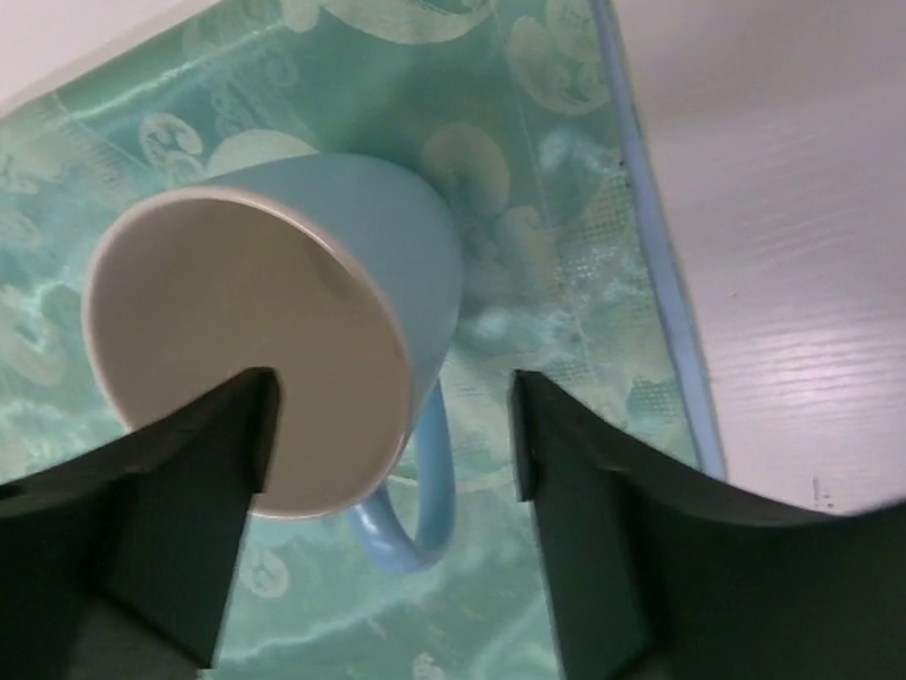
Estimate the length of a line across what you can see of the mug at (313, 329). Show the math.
Real size ≈ 7.5 cm
Edges: (134, 206), (425, 406)
Size in pixels = √((425 − 134)² + (406 − 206)²) = 353 px
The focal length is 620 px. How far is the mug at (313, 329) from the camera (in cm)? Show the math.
Depth = focal length × real size / size in pixels = 620 × 7.5 / 353 = 13.2 cm
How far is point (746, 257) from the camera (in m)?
0.195
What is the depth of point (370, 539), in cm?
15.8
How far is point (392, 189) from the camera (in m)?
0.171
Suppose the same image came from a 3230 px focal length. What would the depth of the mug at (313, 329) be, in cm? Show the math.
Depth = focal length × real size / size in pixels = 3230 × 7.5 / 353 = 68.6 cm
